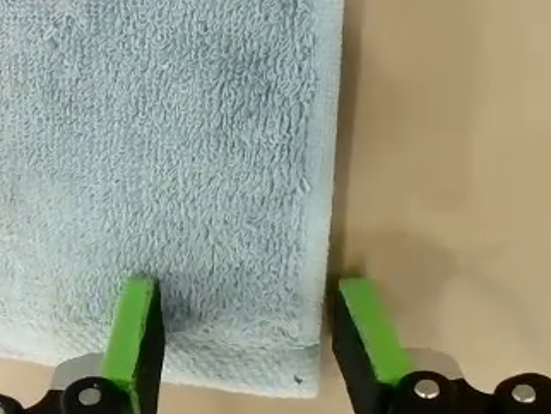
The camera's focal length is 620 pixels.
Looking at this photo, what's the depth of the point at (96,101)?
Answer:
about 0.137 meters
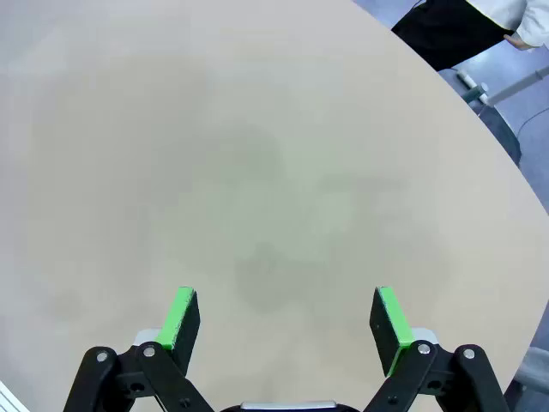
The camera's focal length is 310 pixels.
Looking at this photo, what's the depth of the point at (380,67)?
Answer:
about 0.309 meters
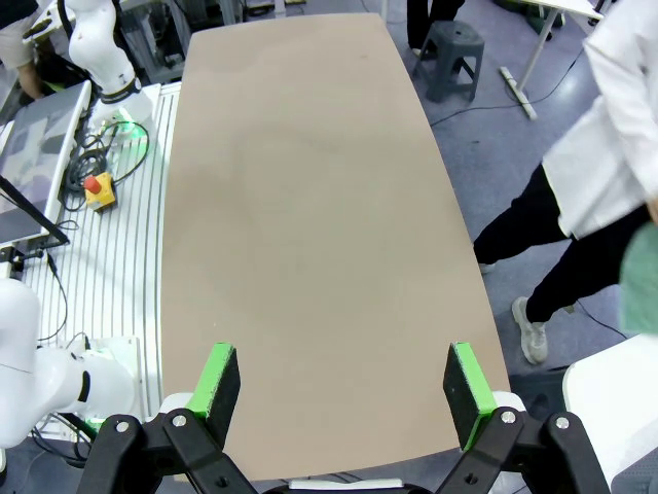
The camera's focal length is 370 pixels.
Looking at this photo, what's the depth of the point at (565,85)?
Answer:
about 2.222 meters
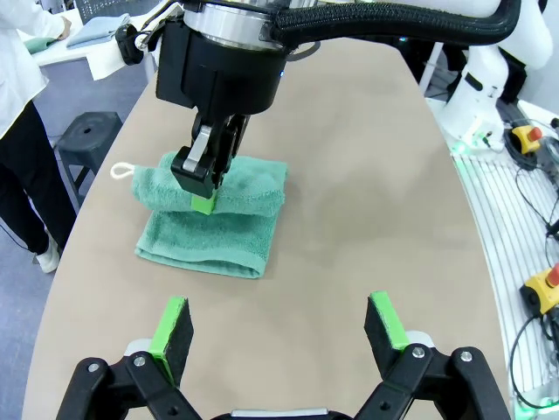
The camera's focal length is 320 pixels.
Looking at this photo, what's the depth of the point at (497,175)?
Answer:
about 0.703 meters
